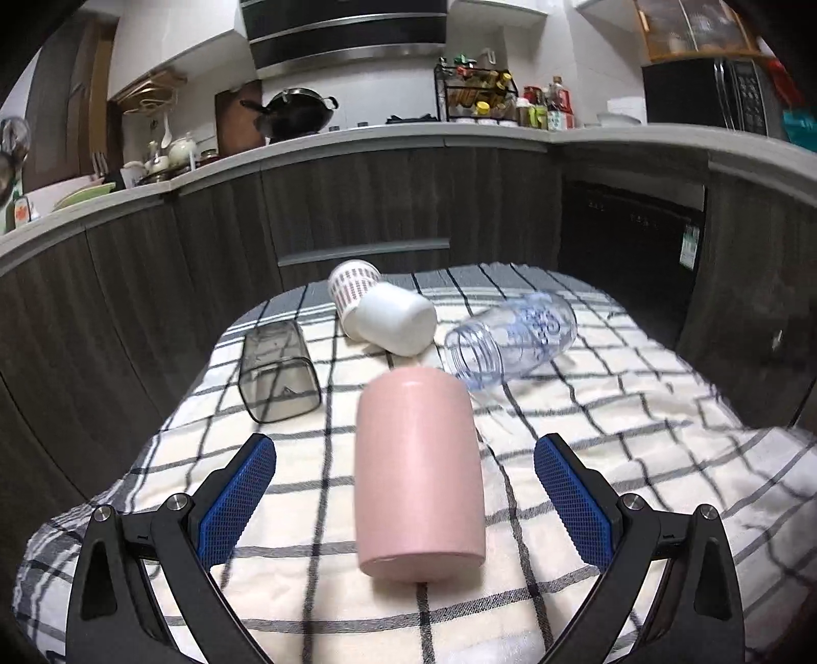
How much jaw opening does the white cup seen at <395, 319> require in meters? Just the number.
0.084
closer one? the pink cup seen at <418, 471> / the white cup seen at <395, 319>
pink cup
